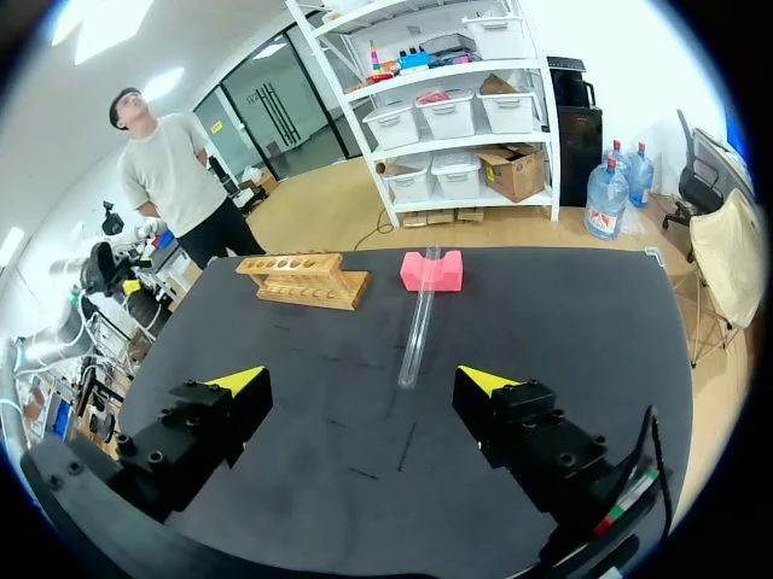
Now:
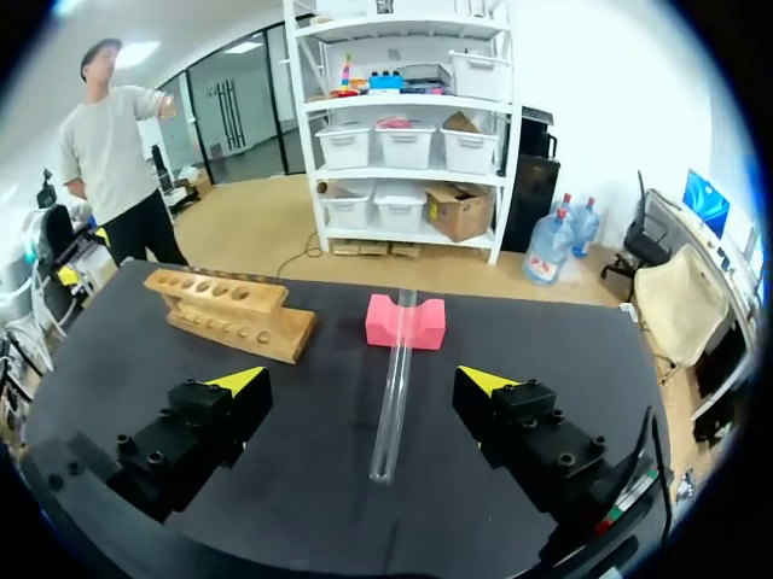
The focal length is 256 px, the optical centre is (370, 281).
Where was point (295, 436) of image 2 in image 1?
[351, 360]
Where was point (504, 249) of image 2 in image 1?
[564, 204]
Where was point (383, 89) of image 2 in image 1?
[412, 68]
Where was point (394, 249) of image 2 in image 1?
[459, 215]
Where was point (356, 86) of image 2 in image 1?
[389, 68]
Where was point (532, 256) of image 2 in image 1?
[591, 209]
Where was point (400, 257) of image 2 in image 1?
[466, 223]
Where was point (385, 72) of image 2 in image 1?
[412, 50]
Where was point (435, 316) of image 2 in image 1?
[452, 263]
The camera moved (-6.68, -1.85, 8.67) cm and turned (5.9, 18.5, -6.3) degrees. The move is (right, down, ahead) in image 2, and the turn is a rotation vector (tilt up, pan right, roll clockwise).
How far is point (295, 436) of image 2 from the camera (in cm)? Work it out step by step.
Match in image 1: (351, 360)
Lens distortion: too large to triangulate
Depth by eye ≈ 20.0 cm
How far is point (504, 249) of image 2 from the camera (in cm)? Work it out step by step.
Match in image 1: (564, 204)
Lens distortion: too large to triangulate
Depth by eye ≈ 160.9 cm
